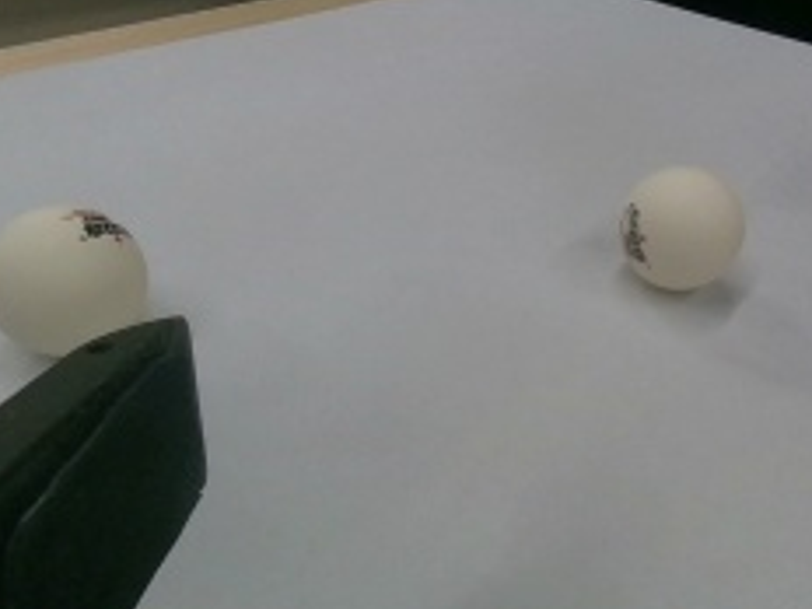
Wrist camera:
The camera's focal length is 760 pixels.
Prompt: Poking the white table tennis ball at (684,211) so it moves toward the image's vertical centre line: right or left side?
Response: right

Prompt: Suppose the photo fades out column by column, beginning on the right. Is the ping-pong ball at (61,278) gone before the middle of the picture?
Response: no

Prompt: Nudging the white table tennis ball at (684,211) so it sits nearer the image's vertical centre line means moving it which way, right or left?
Response: left

